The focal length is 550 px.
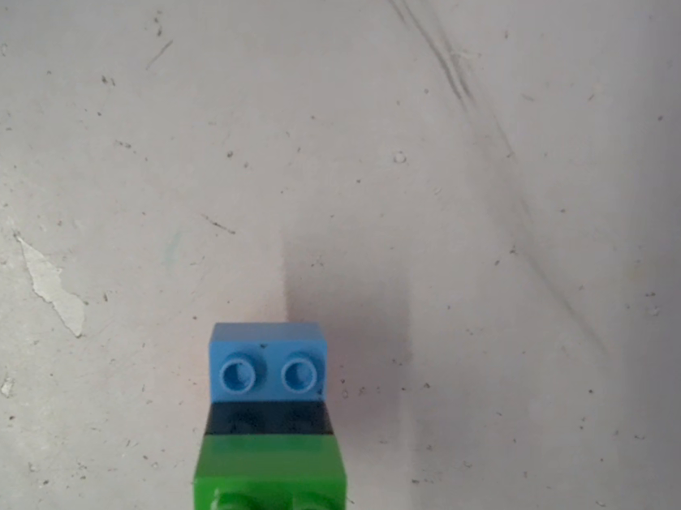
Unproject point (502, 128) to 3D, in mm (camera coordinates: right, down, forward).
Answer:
(54, -39, 205)

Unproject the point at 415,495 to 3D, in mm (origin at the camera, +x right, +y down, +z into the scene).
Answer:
(29, 91, 217)

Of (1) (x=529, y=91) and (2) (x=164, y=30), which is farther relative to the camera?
(1) (x=529, y=91)

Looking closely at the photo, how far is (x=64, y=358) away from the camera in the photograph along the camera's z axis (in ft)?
0.62

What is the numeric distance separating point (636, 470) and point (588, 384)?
4.2cm

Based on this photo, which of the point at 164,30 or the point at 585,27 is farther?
the point at 585,27

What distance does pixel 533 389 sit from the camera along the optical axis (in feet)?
0.72

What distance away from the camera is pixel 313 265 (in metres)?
0.20

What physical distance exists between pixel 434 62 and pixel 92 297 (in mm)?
142

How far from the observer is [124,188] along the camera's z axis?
0.614 feet

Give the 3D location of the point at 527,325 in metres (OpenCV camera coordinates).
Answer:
(0.068, 0.026, 0.215)

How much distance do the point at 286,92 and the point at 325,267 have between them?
0.188ft

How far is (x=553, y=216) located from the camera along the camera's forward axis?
0.21 metres

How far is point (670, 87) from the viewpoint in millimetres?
211

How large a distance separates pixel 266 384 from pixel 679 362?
0.567 ft

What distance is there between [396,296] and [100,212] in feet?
0.36

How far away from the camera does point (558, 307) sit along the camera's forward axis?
0.707 feet

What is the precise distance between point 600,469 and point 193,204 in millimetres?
187

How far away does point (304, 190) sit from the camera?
0.20 metres

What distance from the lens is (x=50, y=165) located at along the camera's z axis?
0.18 meters
